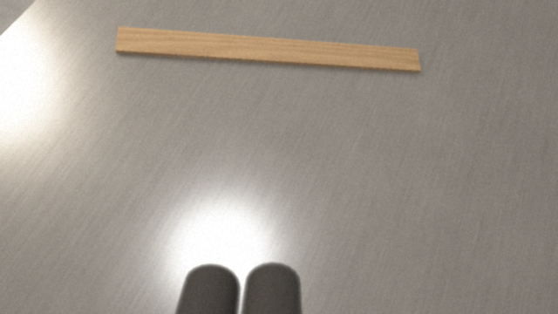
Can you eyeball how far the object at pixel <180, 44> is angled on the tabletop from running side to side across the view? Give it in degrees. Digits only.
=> 2
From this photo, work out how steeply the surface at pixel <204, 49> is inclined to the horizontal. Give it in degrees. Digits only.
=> 0
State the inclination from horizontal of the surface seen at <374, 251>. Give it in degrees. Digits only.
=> 0
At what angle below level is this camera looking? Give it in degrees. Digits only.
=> 66
